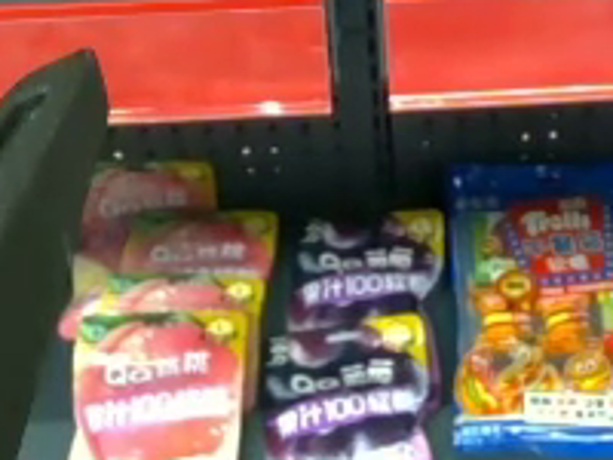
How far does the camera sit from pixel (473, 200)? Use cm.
73.4 centimeters.
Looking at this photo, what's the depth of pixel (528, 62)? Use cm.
31.0 centimeters.
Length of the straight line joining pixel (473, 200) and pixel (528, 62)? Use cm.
42.8 centimeters.
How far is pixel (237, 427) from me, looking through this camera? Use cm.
64.8 centimeters.
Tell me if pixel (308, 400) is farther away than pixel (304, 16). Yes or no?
Yes.
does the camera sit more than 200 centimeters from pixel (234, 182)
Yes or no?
No.
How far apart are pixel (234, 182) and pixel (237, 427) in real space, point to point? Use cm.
21.6 centimeters.
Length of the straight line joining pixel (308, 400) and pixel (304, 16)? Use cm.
39.6 centimeters.
